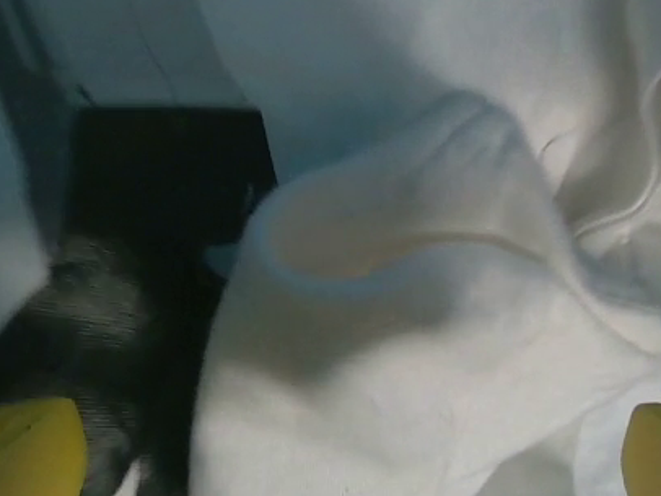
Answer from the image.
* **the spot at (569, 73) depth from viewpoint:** 158 mm
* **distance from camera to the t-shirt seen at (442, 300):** 110 mm
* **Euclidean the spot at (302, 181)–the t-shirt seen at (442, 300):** 32 mm
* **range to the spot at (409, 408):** 118 mm
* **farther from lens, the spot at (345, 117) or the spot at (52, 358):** the spot at (345, 117)
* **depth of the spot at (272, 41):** 121 mm
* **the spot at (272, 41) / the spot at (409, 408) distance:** 74 mm
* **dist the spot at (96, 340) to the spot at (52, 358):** 7 mm
